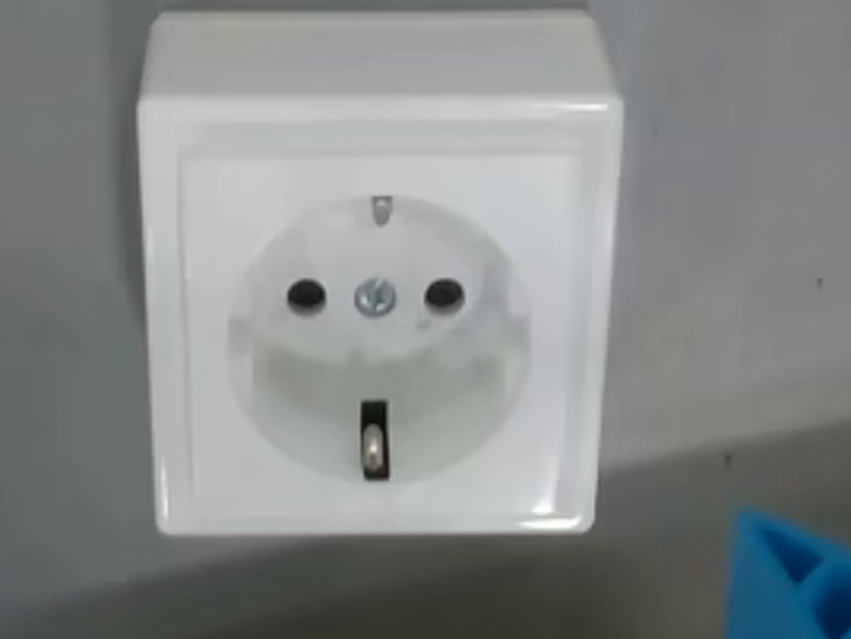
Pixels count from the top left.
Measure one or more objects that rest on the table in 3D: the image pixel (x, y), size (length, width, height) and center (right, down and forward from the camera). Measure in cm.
- white power socket: [381, 245], [6.1, 6.0, 5.1], [-0.8, -0.9, 27.3] cm

